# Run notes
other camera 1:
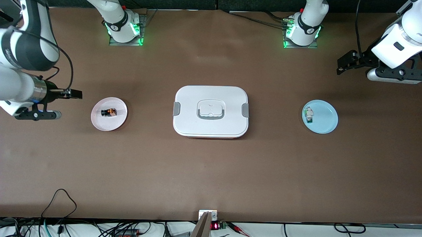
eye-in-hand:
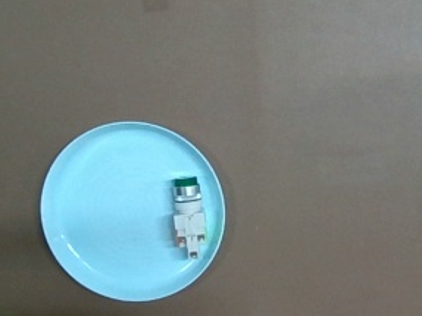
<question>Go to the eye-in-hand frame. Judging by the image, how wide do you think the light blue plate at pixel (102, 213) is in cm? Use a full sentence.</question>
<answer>Measured across, the light blue plate at pixel (102, 213) comes to 18.8 cm.</answer>
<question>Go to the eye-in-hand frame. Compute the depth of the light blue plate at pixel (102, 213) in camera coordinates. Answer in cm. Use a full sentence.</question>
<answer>In camera coordinates, the light blue plate at pixel (102, 213) has a depth of 58.7 cm.</answer>
